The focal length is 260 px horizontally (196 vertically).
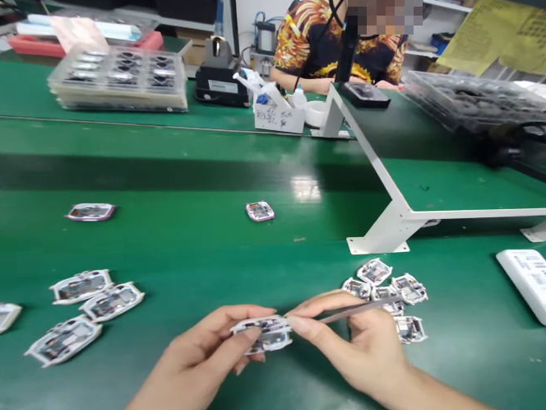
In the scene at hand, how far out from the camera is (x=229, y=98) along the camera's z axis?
712 mm

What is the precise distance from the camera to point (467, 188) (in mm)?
299

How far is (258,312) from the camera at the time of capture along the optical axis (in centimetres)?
24.3

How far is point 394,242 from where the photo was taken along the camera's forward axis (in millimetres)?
343

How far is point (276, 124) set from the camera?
634mm

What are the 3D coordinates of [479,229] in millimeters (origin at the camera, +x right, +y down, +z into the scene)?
(392, 60, 424)

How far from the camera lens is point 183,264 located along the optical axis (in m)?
0.367

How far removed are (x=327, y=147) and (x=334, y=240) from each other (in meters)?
0.354

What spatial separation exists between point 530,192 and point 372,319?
0.331m

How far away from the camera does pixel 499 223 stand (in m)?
0.432

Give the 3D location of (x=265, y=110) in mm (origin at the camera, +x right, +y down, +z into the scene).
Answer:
(-9, -275, 610)

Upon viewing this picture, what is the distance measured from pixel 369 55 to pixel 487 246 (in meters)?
0.949

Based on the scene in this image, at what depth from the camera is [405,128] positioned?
1.450 ft

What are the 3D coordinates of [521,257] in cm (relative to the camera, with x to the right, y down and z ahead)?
(39.3, 11.1, 33.6)

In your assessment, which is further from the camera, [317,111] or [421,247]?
[317,111]

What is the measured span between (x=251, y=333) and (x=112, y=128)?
23.97 inches

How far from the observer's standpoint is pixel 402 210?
0.908 ft

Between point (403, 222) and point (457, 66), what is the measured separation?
509mm

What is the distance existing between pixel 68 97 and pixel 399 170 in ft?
2.217
